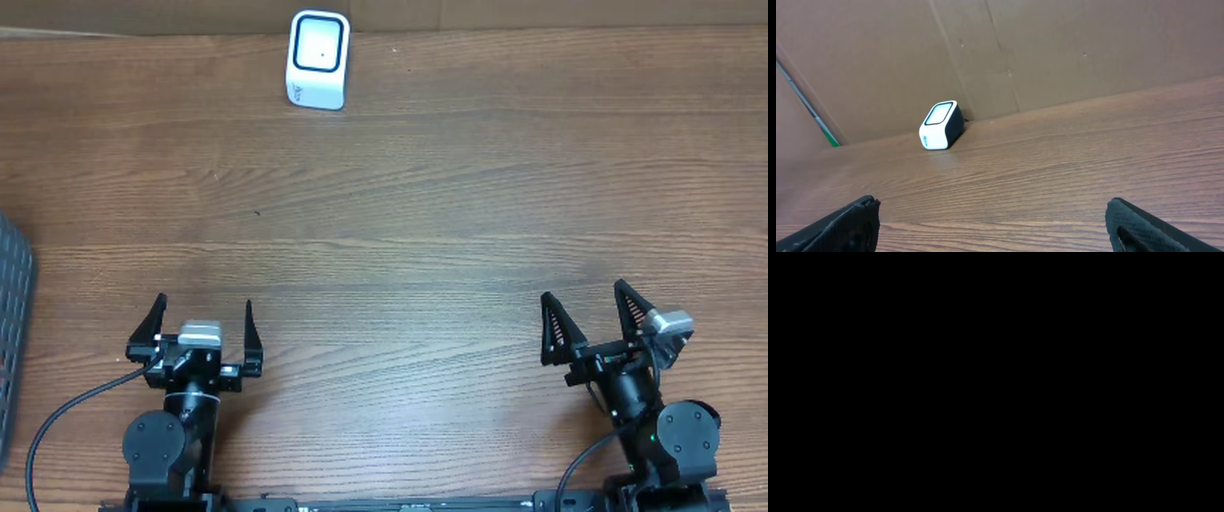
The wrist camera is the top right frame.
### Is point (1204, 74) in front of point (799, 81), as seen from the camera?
yes

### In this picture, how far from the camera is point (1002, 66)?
approx. 60.8 cm

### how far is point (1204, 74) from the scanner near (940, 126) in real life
approx. 61.8 cm

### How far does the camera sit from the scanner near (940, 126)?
approx. 57.5 cm

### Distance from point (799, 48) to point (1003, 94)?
approx. 75.3 cm

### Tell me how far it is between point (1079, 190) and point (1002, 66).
approx. 39.0 cm

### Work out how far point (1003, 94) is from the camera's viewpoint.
approx. 64.7 cm

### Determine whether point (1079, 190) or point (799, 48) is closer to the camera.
point (1079, 190)

